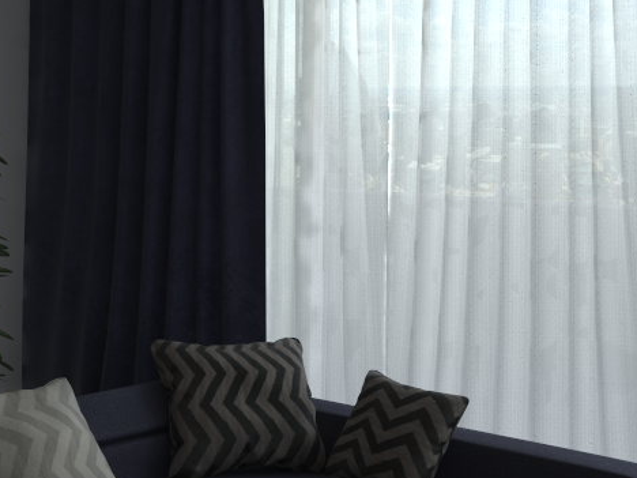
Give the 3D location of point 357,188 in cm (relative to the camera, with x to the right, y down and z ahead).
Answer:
(16, -22, 515)

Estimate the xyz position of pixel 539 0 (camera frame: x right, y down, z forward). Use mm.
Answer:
(830, -895, 4554)

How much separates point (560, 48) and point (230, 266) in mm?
1766

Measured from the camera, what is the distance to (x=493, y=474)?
4103mm

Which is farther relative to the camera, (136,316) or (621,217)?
(136,316)

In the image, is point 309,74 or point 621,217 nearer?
point 621,217

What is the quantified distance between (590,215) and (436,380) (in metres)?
0.91

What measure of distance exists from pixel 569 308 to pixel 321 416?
990 mm

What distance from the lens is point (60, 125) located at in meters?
6.12

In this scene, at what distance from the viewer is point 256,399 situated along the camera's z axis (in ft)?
14.2

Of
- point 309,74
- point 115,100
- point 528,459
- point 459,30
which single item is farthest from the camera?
point 115,100

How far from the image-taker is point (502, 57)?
4.71 metres

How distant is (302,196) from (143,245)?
0.91 meters

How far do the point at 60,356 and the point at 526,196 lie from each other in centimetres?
265

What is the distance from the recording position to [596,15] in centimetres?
443

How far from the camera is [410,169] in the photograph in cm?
500

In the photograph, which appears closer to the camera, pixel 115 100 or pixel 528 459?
pixel 528 459

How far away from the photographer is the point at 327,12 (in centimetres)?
515

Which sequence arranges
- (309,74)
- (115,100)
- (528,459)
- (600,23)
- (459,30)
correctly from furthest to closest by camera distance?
(115,100)
(309,74)
(459,30)
(600,23)
(528,459)

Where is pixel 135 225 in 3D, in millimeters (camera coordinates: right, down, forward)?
(-888, -63, 5835)

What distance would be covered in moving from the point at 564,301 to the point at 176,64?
2132 mm

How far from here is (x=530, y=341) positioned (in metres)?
4.69

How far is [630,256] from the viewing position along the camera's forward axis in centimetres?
446
